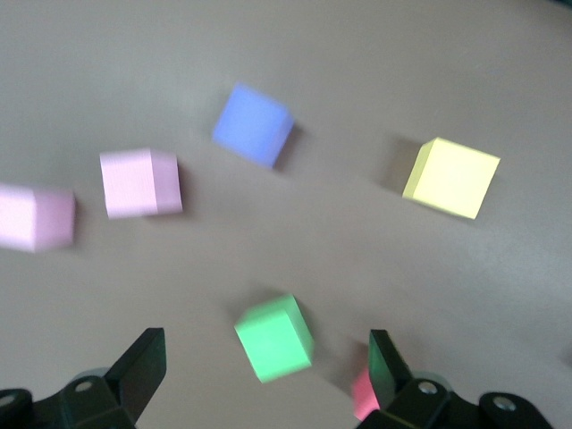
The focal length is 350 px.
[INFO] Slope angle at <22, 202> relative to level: 2 degrees
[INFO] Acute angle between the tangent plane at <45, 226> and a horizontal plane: 89 degrees
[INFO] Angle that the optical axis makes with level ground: 81 degrees
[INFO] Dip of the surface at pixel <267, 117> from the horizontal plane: 5 degrees
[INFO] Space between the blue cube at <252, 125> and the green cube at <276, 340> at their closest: 0.152 m
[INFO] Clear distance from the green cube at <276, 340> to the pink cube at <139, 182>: 0.146 m
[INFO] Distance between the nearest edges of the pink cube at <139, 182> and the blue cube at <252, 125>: 0.069 m
